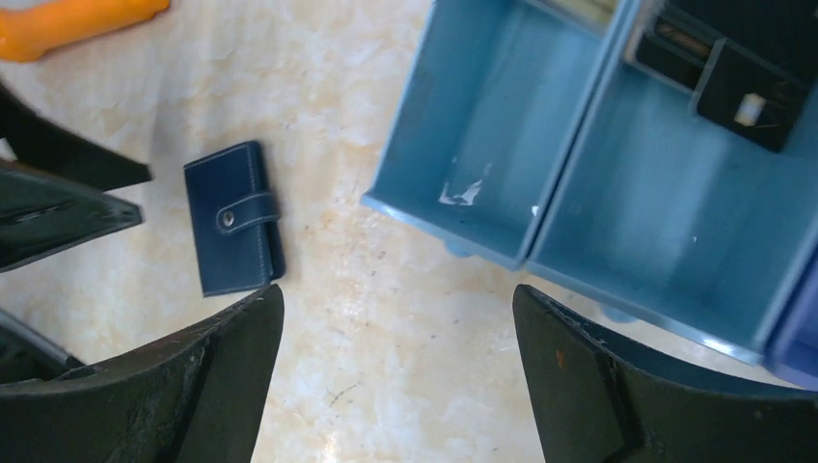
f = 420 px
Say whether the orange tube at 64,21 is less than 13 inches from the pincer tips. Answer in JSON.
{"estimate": false}
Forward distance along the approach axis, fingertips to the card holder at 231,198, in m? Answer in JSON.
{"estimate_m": 0.131}
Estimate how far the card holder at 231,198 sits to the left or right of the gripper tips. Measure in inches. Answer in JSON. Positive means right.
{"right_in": -4.8}
